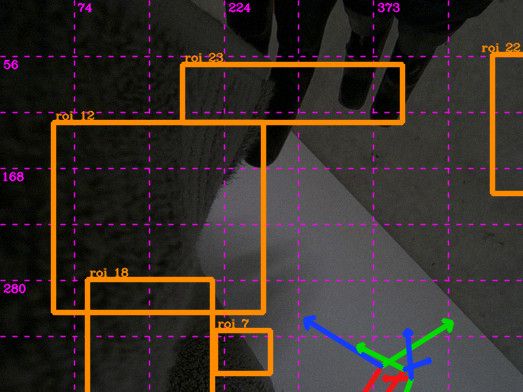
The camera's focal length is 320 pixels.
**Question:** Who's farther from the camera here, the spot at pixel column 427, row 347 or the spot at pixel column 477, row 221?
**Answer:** the spot at pixel column 477, row 221

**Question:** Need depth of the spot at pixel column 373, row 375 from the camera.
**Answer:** roughly 34 cm

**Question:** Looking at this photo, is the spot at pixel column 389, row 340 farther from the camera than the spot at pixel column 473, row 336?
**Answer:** nope

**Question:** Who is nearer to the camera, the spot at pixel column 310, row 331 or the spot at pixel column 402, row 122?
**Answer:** the spot at pixel column 310, row 331

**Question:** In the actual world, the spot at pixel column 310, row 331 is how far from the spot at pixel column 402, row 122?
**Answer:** roughly 37 cm

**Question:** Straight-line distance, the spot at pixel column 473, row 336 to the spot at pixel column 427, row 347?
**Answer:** roughly 11 cm

